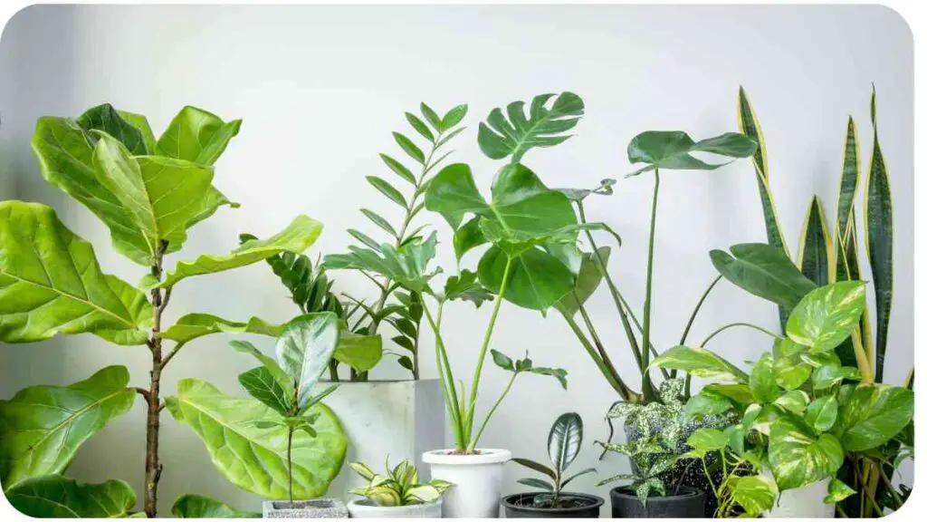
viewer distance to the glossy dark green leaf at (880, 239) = 6.7 ft
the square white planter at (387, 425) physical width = 0.6 ft
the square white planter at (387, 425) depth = 6.2 ft
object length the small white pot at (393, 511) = 0.4 ft
